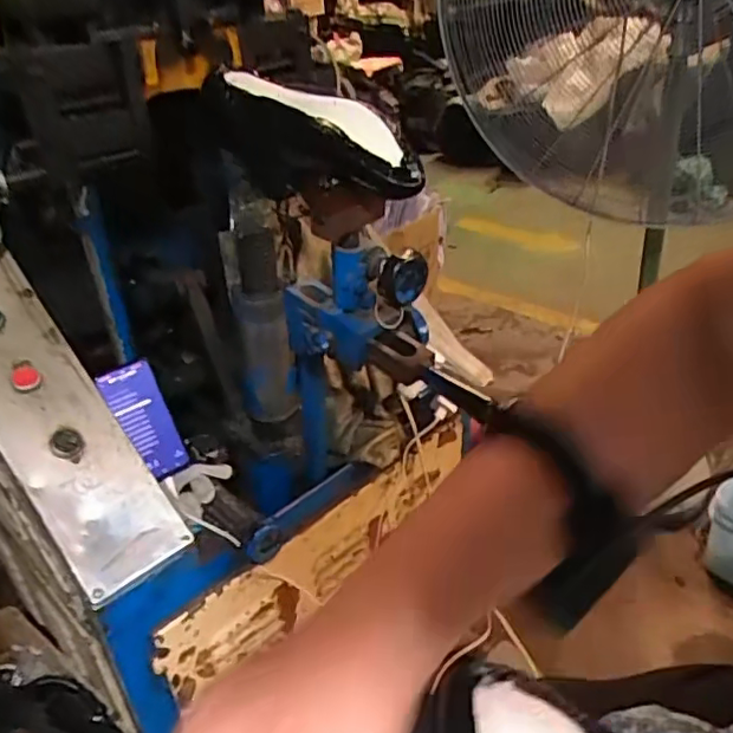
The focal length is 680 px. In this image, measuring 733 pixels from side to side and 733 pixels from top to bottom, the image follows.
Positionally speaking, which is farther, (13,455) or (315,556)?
(315,556)

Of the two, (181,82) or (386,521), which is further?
(386,521)

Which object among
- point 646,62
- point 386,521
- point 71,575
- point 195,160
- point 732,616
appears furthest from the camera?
point 732,616

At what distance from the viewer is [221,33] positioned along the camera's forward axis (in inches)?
29.42

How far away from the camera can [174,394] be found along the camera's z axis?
3.904 ft

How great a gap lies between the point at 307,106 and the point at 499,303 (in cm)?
228.5

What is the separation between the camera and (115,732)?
84.2cm

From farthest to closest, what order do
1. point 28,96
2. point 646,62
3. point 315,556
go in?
point 646,62 > point 315,556 > point 28,96

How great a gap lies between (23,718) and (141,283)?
617mm

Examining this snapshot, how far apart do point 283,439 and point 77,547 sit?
302 mm

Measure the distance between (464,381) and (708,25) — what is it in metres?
0.771

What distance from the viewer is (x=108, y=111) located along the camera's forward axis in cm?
67.3

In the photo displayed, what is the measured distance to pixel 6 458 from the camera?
756mm

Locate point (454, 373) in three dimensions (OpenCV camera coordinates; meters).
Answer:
(0.133, 0.010, 1.022)

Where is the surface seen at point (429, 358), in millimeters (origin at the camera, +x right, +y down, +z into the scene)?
(63, -8, 671)

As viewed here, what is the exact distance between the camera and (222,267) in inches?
41.62

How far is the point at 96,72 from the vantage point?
64.5 cm

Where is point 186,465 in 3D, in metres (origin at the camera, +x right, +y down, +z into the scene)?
(-0.239, 0.131, 0.896)

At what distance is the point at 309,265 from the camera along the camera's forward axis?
962 mm

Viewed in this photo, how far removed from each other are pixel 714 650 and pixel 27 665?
1241mm

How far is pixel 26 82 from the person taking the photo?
631 mm

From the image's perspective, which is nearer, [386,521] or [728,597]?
[386,521]

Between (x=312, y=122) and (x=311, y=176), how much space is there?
48mm
